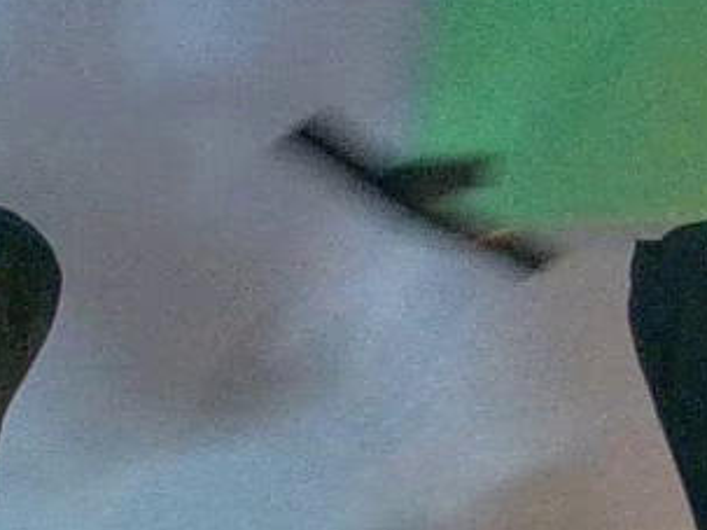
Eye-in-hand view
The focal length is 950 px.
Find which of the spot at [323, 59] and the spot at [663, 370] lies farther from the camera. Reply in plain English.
The spot at [323, 59] sits farther back.
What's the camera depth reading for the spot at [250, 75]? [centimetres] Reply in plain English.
29.9 cm or so.
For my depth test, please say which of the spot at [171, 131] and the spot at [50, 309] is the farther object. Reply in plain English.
The spot at [171, 131] is the farther one.
